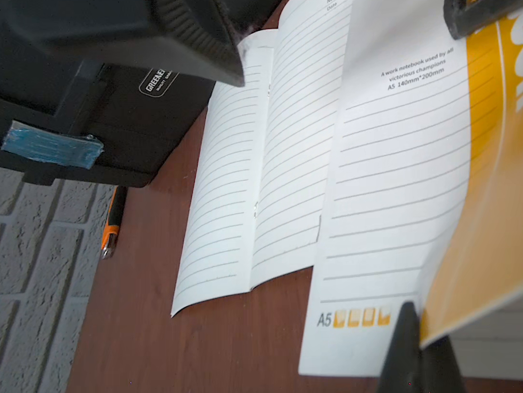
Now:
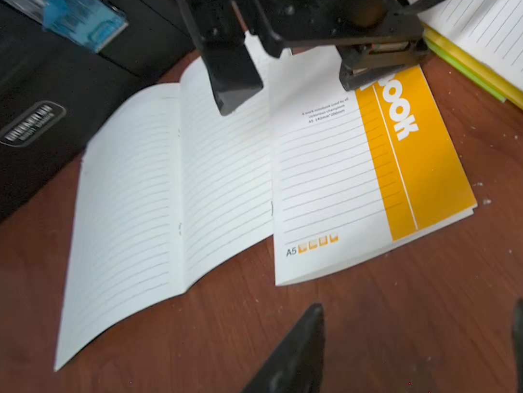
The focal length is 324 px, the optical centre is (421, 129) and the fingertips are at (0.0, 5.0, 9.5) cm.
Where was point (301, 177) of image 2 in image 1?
[358, 182]
